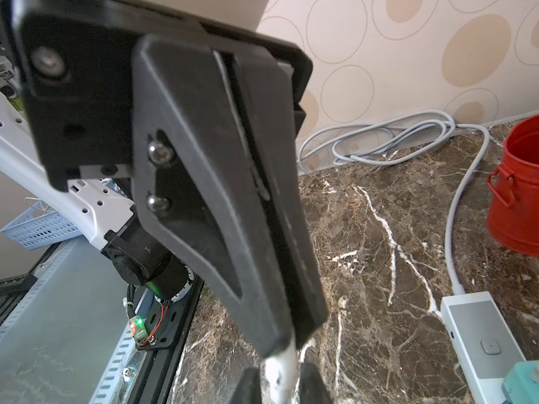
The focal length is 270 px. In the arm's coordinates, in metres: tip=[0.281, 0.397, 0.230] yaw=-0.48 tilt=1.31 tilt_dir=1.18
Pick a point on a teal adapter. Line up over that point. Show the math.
Teal adapter: at (537, 401)
Going straight down, the gripper lands at: (280, 379)
Error right in the image ≈ 0.131 m
Error up in the image ≈ 0.022 m, ignoring height (the point only appears below the landing spot because of the viewpoint)
Image right, in the arm's axes = (cos(yaw), sin(yaw)) = (cos(-0.48), sin(-0.48)) = (0.887, -0.462)
Image up, in the arm's axes = (-sin(yaw), cos(yaw)) = (0.462, 0.887)
Move = error right * image right + error up * image up = 0.131 * (0.887, -0.462) + 0.022 * (0.462, 0.887) = (0.126, -0.041) m
Goal = tip + move = (0.281, 0.397) + (0.126, -0.041) = (0.407, 0.356) m
Length of the move = sqrt(0.126^2 + (-0.041)^2) = 0.133 m
Lined up already (within 0.02 m)? 0.133 >= 0.02, so no
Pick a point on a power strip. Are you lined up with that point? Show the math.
Power strip: at (487, 348)
Going straight down, the gripper lands at: (280, 379)
Error right in the image ≈ 0.134 m
Error up in the image ≈ 0.072 m
Image right, in the arm's axes = (cos(yaw), sin(yaw)) = (cos(-0.48), sin(-0.48)) = (0.887, -0.462)
Image up, in the arm's axes = (-sin(yaw), cos(yaw)) = (0.462, 0.887)
Move = error right * image right + error up * image up = 0.134 * (0.887, -0.462) + 0.072 * (0.462, 0.887) = (0.152, 0.002) m
Goal = tip + move = (0.281, 0.397) + (0.152, 0.002) = (0.433, 0.399) m
Length of the move = sqrt(0.152^2 + 0.002^2) = 0.152 m
Lined up (within 0.02 m)? 0.152 >= 0.02, so no
